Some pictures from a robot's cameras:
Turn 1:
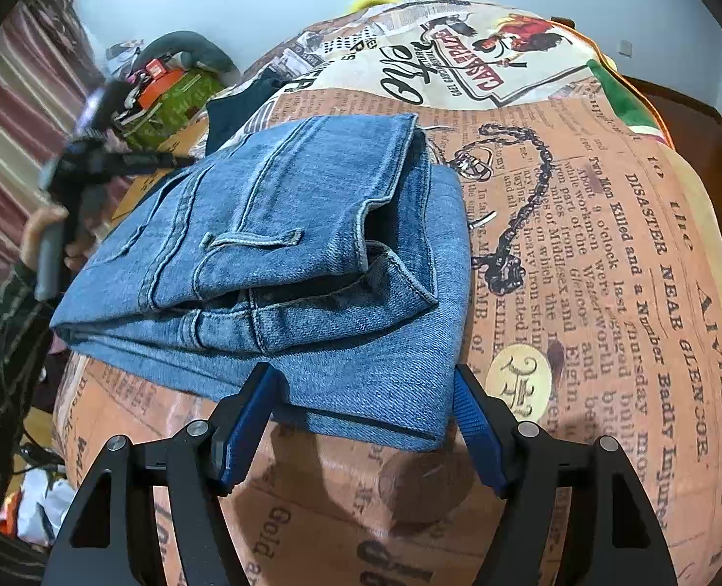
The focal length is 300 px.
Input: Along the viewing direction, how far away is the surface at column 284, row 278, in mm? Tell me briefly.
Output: It's 110 mm away.
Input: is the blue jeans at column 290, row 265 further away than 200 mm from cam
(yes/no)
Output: No.
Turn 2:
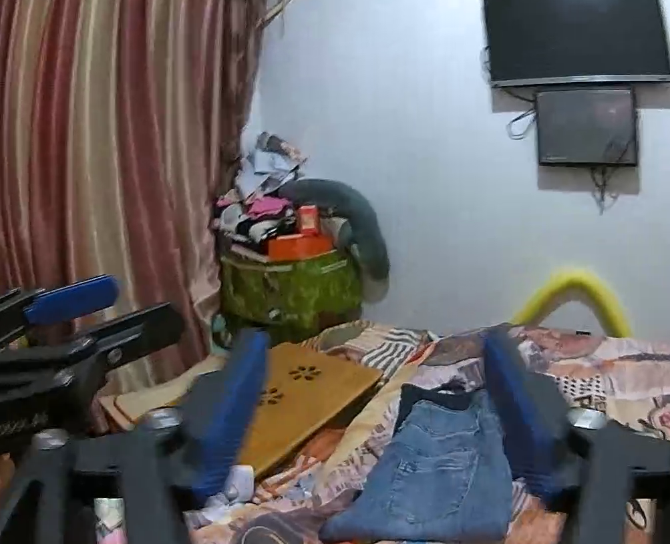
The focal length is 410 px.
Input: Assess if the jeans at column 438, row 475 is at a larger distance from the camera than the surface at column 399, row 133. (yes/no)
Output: No.
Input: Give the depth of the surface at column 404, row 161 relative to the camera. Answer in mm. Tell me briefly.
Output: Maybe 1758 mm.
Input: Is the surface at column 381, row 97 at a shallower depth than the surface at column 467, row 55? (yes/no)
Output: No.
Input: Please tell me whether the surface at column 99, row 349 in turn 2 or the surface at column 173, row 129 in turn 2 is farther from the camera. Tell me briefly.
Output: I think the surface at column 173, row 129 in turn 2.
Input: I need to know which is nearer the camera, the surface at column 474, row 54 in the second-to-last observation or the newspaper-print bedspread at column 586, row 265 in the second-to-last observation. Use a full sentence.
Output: It looks like the newspaper-print bedspread at column 586, row 265 in the second-to-last observation is nearer.
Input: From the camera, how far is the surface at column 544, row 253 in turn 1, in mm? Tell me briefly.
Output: Roughly 149 mm.
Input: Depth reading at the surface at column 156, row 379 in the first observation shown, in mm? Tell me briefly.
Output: Depth: 146 mm.
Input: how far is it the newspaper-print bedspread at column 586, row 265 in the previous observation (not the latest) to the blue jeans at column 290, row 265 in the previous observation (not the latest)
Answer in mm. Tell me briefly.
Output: Best guess: 149 mm.
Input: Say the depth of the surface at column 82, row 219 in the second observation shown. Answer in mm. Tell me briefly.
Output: I'd estimate 1401 mm.
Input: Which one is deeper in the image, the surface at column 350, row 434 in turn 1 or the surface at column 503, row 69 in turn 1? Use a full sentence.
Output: I'd go with the surface at column 503, row 69 in turn 1.
